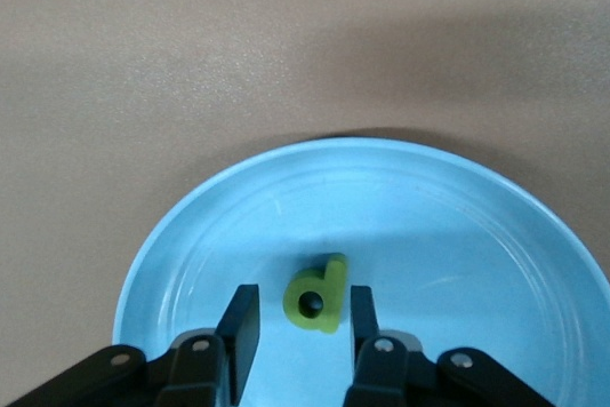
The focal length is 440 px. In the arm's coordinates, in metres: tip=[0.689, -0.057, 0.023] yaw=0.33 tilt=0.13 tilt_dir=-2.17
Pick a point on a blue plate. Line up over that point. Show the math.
Blue plate: pixel (467, 263)
Going straight down, the gripper lands at: (309, 304)
Error right in the image ≈ 0.062 m
Error up in the image ≈ 0.018 m
Image right, in the arm's axes = (cos(yaw), sin(yaw)) = (cos(0.33), sin(0.33)) = (0.946, 0.324)
Image up, in the arm's axes = (-sin(yaw), cos(yaw)) = (-0.324, 0.946)
Move = error right × image right + error up × image up = 0.062 × (0.946, 0.324) + 0.018 × (-0.324, 0.946) = (0.053, 0.037) m
Target = tip + move = (0.689, -0.057) + (0.053, 0.037) = (0.742, -0.020) m
Length of the move = √(0.053² + 0.037²) = 0.065 m
Lined up already (within 0.02 m)? 0.065 ≥ 0.02, so no
